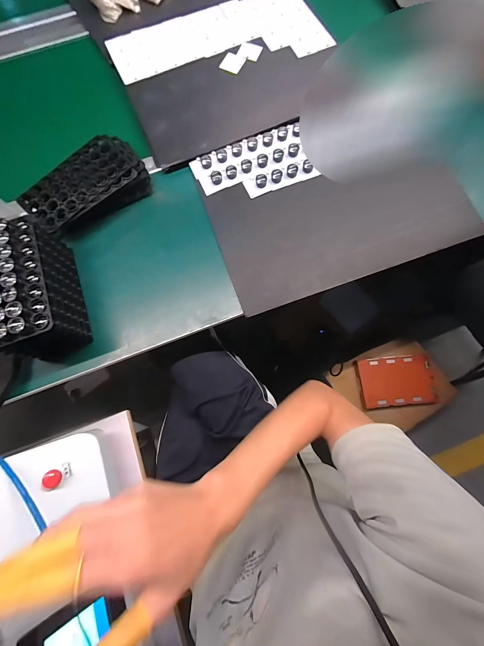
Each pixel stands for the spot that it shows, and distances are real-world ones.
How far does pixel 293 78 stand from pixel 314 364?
0.797m

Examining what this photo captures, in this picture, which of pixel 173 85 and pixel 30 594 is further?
pixel 173 85

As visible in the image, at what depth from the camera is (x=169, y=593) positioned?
204 mm

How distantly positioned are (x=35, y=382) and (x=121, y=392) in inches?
29.74

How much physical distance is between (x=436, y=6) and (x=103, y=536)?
1080 millimetres

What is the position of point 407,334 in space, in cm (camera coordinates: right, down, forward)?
(61.5, 4.3, 97.9)

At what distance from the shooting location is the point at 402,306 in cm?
93.2

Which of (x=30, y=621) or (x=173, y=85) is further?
(x=173, y=85)

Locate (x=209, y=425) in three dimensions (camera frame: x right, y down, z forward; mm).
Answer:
(-70, 222, 571)

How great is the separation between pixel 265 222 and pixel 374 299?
619 mm

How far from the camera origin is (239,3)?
2.033 ft

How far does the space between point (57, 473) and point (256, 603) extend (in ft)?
1.350

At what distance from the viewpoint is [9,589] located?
17.0 cm

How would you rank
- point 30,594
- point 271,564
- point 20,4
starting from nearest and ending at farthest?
point 30,594
point 271,564
point 20,4

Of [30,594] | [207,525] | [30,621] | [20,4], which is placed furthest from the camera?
[20,4]

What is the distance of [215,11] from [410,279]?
2.912 feet

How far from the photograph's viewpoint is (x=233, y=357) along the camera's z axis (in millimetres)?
582

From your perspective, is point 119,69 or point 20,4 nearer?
point 119,69

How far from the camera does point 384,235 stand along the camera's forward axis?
49.9 centimetres

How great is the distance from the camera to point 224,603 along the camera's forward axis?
0.303m

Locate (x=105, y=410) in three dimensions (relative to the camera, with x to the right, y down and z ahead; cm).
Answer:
(-59.0, 37.6, 114.3)

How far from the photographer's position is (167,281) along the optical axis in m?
0.503

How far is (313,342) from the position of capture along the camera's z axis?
970 millimetres
